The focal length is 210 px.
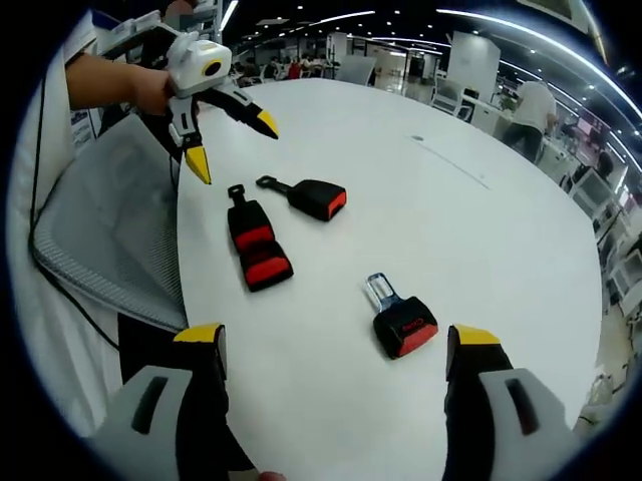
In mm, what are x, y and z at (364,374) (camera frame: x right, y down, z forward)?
(34, 122, 164)

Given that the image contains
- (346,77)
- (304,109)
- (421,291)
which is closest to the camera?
(421,291)

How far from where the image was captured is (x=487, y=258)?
0.864ft

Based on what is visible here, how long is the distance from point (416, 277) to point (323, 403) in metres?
0.176

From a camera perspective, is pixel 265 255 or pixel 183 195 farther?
pixel 183 195

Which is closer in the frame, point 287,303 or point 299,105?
point 287,303

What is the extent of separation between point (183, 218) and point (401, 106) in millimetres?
863

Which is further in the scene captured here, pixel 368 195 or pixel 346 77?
pixel 346 77

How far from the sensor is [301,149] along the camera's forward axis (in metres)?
0.431

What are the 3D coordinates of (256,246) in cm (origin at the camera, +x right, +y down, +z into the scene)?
(-7.9, 0.6, 22.8)

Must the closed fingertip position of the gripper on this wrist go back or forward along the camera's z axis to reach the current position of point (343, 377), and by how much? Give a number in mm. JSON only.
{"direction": "forward", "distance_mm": 37}

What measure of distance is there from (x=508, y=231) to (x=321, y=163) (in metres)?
0.405

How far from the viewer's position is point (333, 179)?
36.7cm

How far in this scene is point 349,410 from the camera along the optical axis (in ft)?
0.460

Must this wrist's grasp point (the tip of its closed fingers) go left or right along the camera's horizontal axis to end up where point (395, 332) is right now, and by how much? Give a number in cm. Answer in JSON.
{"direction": "right", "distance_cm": 5.7}

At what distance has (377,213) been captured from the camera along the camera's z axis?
316 mm

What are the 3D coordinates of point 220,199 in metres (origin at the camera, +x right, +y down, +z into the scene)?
(-0.180, -0.068, 0.323)

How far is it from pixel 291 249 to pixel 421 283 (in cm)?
16.5

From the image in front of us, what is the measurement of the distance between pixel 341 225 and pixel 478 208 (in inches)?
11.59

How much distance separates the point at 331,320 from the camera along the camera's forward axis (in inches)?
7.94

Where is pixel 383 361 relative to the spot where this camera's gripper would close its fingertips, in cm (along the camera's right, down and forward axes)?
(4.9, 5.2, 4.7)

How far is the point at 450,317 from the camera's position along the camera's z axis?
0.660 feet

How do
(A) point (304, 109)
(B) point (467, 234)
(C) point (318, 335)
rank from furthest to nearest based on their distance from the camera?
(A) point (304, 109) → (B) point (467, 234) → (C) point (318, 335)

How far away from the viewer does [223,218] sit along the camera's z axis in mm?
294

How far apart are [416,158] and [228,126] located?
592 millimetres

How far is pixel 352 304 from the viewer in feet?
0.705

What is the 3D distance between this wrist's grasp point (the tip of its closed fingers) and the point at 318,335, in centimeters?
7.2
